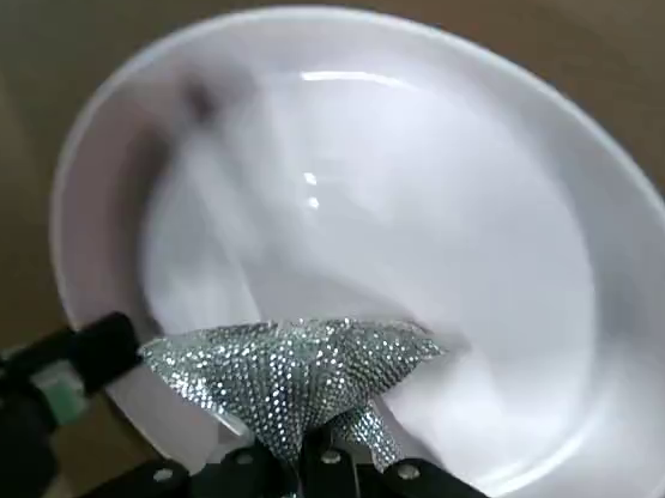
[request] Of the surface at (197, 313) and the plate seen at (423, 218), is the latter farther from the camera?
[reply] no
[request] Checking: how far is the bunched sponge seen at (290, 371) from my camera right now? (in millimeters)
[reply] Roughly 119 millimeters from the viewpoint.
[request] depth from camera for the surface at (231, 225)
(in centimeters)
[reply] Somewhere near 14.8 centimeters.
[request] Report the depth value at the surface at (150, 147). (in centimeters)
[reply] It's 14.0 centimeters away.
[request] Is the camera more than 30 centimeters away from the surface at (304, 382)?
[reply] no
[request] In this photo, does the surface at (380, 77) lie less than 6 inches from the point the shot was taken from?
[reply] yes
